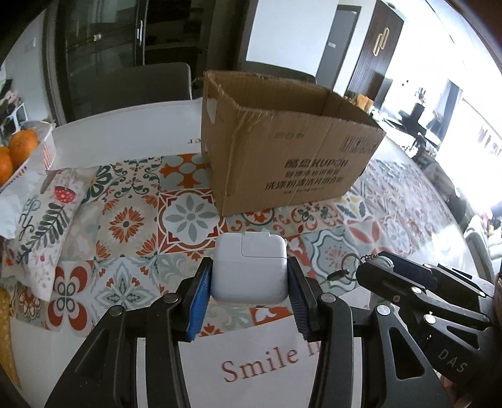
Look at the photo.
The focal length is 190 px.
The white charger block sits 105 mm from the camera.
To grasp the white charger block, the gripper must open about 43 mm.
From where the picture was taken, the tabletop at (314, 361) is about 160 mm away.
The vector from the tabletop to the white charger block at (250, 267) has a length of 163 mm.
